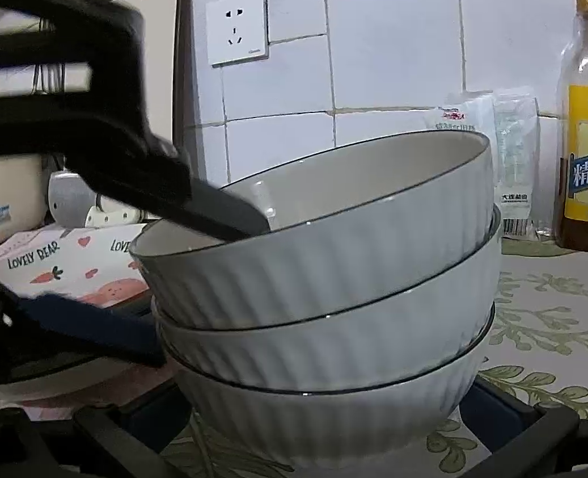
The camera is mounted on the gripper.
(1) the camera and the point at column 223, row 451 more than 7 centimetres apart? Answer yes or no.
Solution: Yes
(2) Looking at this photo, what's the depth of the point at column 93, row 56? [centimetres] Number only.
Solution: 7.3
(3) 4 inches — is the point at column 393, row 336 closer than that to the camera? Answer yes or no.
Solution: Yes
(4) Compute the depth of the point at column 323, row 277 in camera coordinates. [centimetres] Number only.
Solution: 7.5
